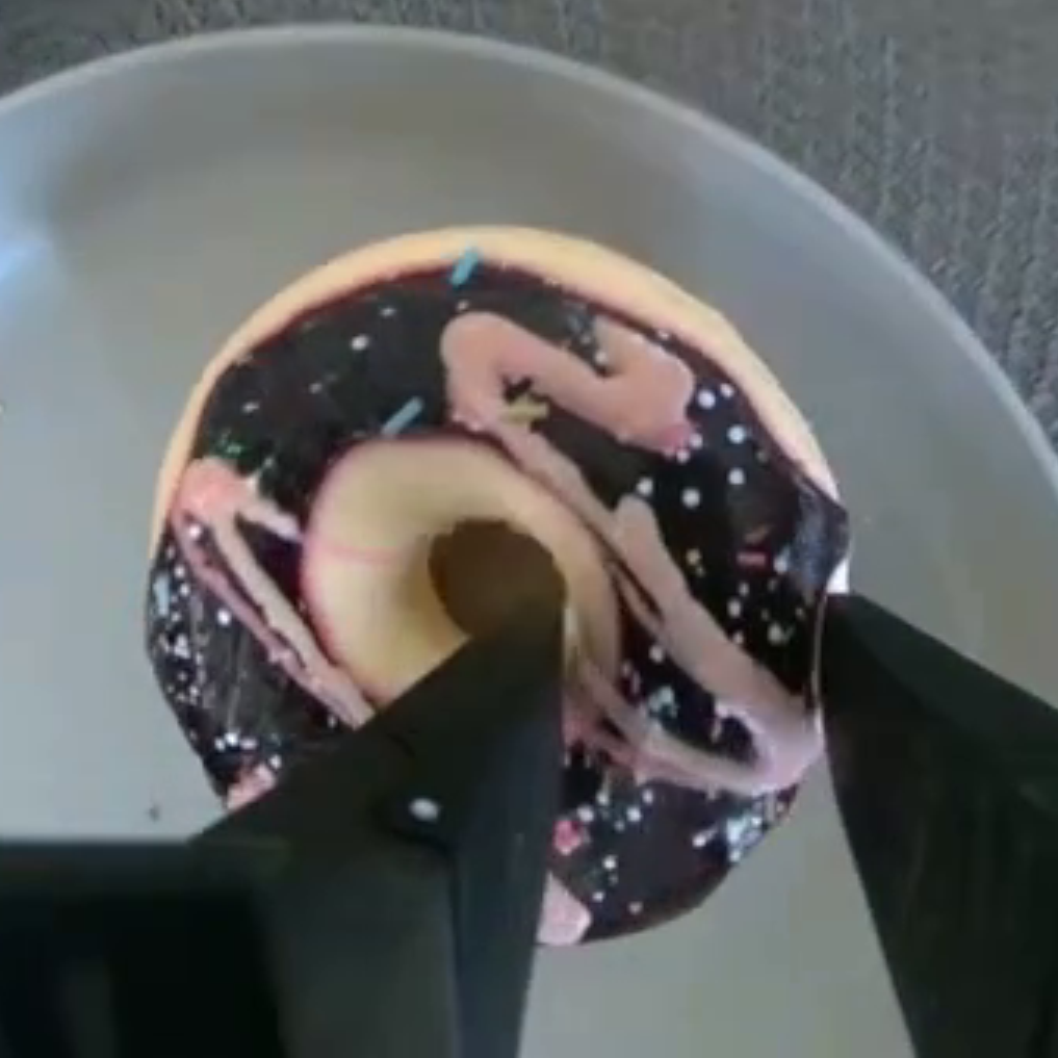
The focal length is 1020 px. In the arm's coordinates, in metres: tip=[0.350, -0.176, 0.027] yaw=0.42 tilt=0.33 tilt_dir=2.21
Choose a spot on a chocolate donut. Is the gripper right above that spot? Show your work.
Chocolate donut: at (494, 572)
Spot straight below the gripper: (699, 671)
Gap right in the picture ≈ -0.022 m
Gap up in the picture ≈ 0.011 m
Picture right, in the arm's axes = (cos(yaw), sin(yaw)) = (cos(0.42), sin(0.42)) = (0.913, 0.408)
Picture up, in the arm's axes = (-sin(yaw), cos(yaw)) = (-0.408, 0.913)
Move = gap right × picture right + gap up × picture up = -0.022 × (0.913, 0.408) + 0.011 × (-0.408, 0.913) = (-0.025, 0.001) m
New position = tip + move = (0.350, -0.176) + (-0.025, 0.001) = (0.325, -0.175) m
Distance to move = √((-0.025)² + 0.001²) = 0.025 m
Lined up (within 0.02 m)? 0.025 ≥ 0.02, so no
